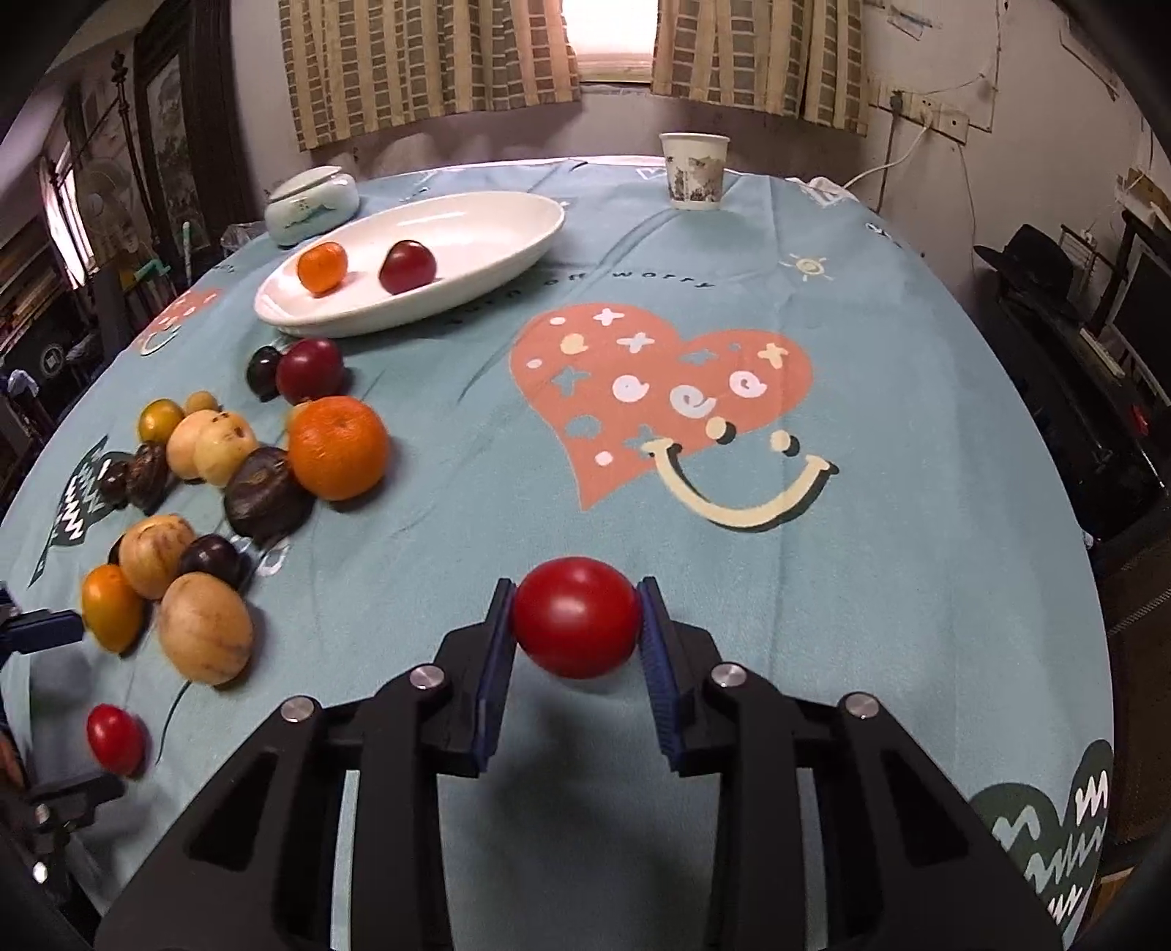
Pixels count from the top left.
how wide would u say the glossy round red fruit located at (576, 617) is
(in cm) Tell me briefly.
Best guess: 3.1 cm.
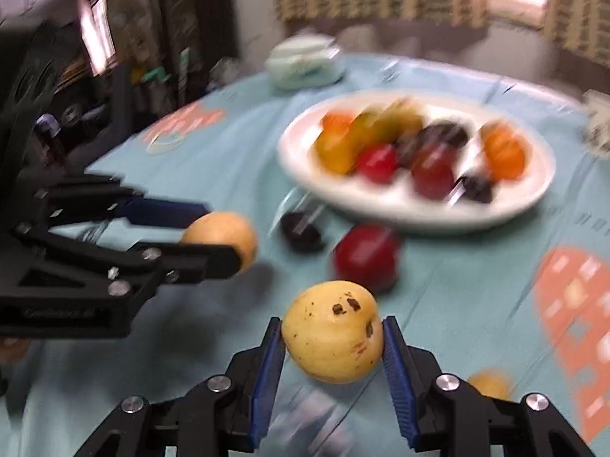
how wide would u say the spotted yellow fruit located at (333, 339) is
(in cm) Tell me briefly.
Best guess: 3.6 cm.
